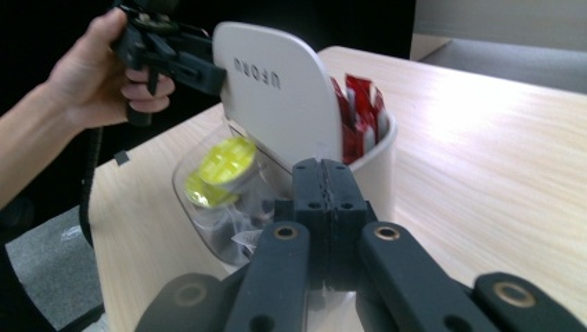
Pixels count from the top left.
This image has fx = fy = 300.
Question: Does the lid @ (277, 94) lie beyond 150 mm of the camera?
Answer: yep

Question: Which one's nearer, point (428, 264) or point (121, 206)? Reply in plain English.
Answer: In the comparison between point (428, 264) and point (121, 206), the closer to the camera is point (428, 264).

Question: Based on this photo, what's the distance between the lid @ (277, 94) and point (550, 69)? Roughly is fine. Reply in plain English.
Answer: The segment joining the lid @ (277, 94) and point (550, 69) has a length of 1990 mm.

